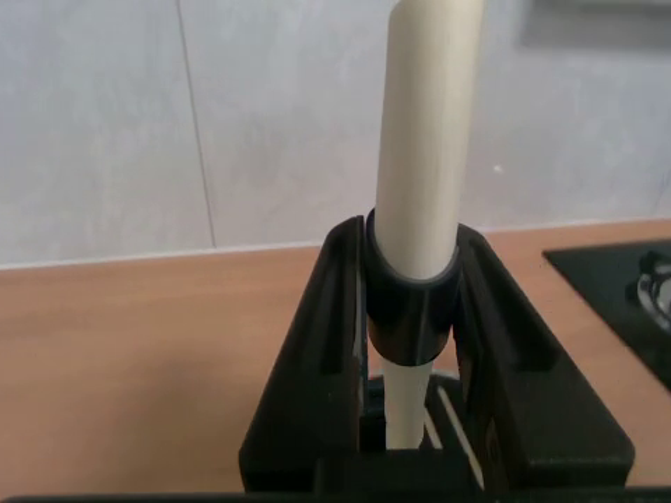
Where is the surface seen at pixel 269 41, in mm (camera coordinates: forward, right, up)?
(548, -78, 249)

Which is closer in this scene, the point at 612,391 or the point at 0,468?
the point at 0,468

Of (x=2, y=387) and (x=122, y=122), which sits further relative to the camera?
(x=122, y=122)

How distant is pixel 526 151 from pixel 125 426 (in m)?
0.644

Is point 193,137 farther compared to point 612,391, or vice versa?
point 193,137

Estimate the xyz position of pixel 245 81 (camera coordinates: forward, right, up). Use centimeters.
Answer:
(57.1, -10.9, 20.8)

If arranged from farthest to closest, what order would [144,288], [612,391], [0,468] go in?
[144,288] → [612,391] → [0,468]

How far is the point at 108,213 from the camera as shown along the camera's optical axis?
25.45 inches

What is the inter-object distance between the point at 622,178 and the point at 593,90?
20.2cm

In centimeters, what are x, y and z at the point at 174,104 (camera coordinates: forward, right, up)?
(57.5, -19.6, 18.0)

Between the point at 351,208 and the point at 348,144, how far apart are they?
0.103 metres

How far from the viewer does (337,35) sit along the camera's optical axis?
0.555 metres

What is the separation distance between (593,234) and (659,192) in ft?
0.528

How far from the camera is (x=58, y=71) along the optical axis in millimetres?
535

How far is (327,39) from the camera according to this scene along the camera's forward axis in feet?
1.825

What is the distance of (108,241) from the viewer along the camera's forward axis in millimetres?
669

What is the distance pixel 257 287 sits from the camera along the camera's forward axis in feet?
2.008

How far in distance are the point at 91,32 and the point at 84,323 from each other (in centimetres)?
32.1

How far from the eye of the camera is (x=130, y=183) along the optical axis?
2.057 ft

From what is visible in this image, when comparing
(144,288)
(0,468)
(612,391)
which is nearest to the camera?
(0,468)

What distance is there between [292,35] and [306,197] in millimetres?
222

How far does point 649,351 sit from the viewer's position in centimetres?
55.1

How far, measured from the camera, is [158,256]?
0.656 m
